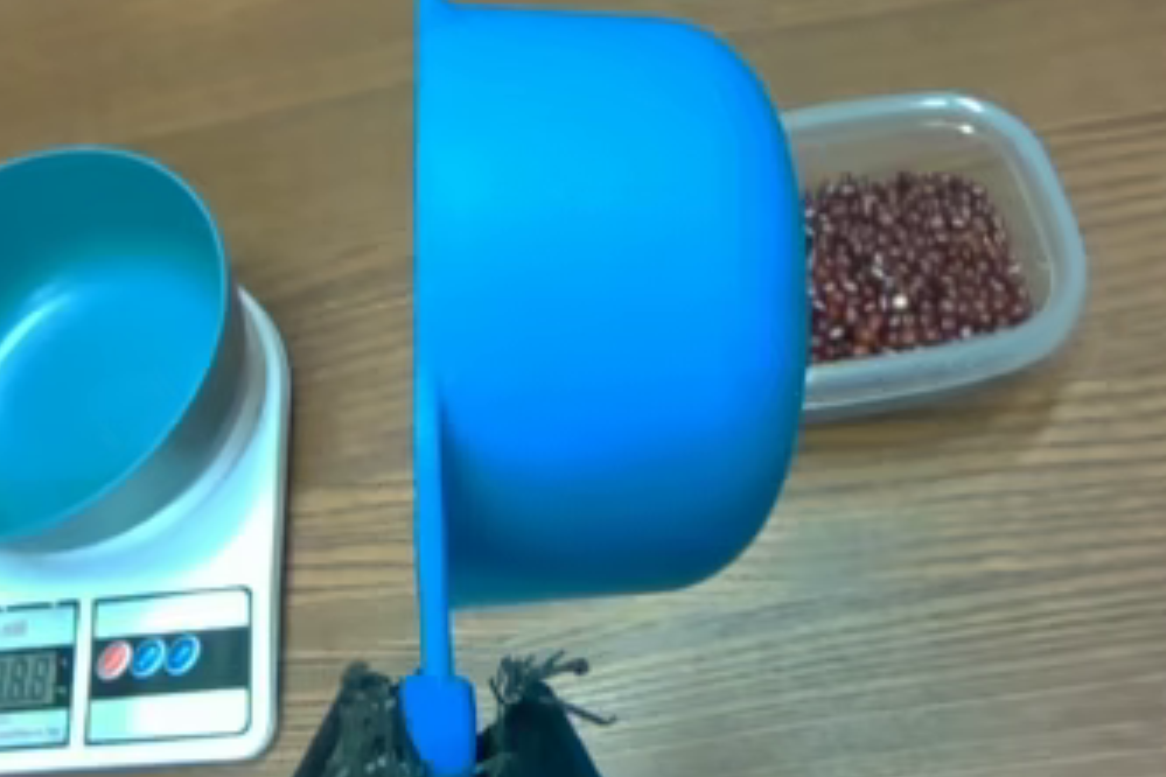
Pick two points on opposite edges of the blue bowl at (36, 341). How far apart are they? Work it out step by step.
True size ≈ 15.7 cm
Edge pixels: (19, 543), (38, 155)
Apparent size = √((38 − 19)² + (543 − 155)²) = 388 px
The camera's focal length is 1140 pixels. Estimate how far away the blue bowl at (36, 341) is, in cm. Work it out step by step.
Distance = focal length × true size / apparent size = 1140 × 15.7 / 388 = 46.1 cm
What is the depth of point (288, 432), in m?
0.496
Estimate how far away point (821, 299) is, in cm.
42.3
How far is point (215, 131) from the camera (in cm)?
59.6
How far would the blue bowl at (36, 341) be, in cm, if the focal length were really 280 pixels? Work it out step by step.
Distance = focal length × true size / apparent size = 280 × 15.7 / 388 = 11.3 cm
